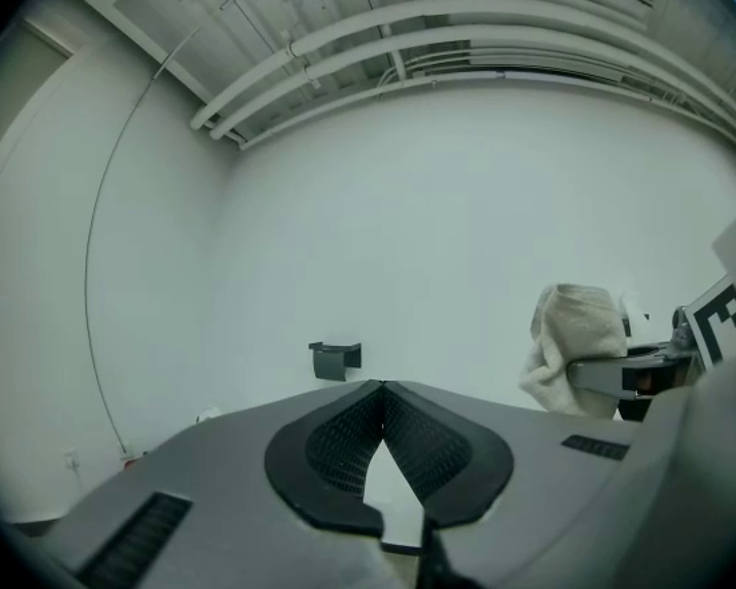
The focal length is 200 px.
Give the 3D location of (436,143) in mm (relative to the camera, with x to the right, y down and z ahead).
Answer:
(342, -772, 832)

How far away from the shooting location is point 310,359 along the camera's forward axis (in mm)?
906

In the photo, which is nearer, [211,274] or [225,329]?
[225,329]

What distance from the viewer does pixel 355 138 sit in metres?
1.008

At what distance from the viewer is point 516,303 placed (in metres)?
0.651

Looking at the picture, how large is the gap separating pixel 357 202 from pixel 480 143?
0.699 meters

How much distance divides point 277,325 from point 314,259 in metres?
0.388

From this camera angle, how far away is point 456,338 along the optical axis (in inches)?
28.14

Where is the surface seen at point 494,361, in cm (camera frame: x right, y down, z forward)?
(46.7, 25.8, 65.7)

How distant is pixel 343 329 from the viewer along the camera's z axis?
0.870 metres

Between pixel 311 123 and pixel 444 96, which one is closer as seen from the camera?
pixel 444 96

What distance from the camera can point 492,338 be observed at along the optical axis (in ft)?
2.198

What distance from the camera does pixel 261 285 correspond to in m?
1.073

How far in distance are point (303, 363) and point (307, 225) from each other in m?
0.702

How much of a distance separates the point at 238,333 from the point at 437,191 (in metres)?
1.317

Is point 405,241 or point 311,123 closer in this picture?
point 405,241

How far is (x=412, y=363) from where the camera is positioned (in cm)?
75.9

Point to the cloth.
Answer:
(572, 345)
